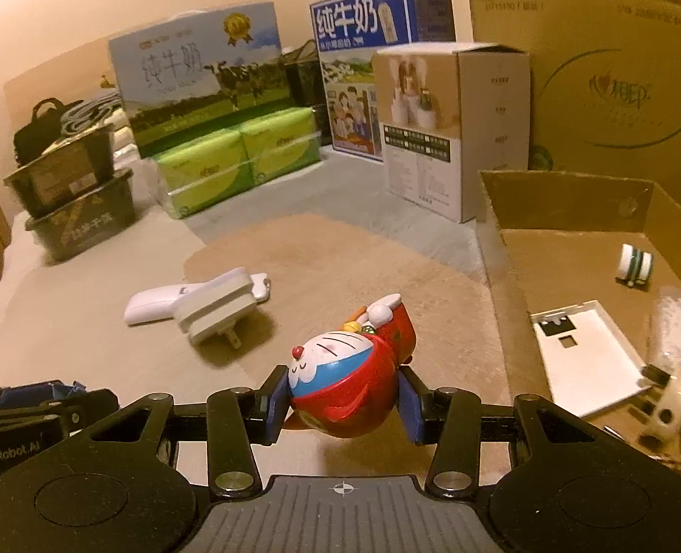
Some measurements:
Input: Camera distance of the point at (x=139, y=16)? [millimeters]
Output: ~1169 millimeters
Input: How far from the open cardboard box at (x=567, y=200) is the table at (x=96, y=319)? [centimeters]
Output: ~50.2 centimeters
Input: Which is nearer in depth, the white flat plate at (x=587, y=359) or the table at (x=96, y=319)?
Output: the white flat plate
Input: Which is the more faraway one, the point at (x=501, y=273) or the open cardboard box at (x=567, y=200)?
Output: the open cardboard box at (x=567, y=200)
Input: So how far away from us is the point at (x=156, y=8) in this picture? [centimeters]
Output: ~119.8 centimeters
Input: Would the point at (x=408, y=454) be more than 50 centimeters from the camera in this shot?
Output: no
